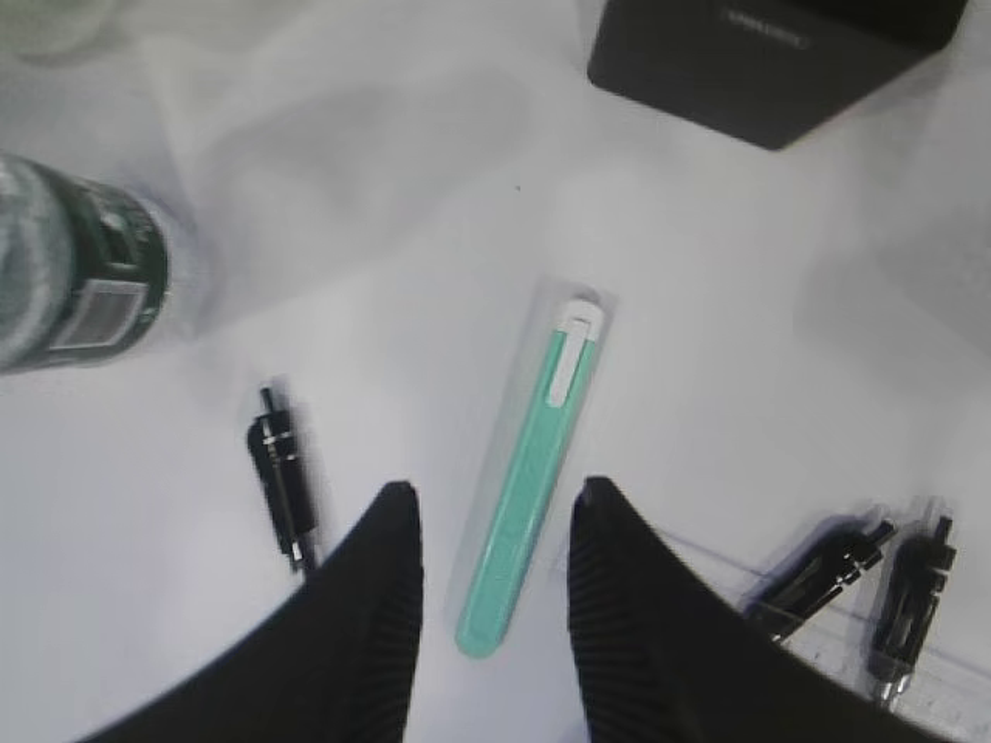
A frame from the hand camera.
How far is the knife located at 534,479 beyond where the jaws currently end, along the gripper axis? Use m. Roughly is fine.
Looks like 0.11 meters.
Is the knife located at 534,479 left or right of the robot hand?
Looks like right.
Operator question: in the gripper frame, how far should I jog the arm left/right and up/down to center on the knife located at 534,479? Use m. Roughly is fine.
Move 0.02 meters right and 0.08 meters down.
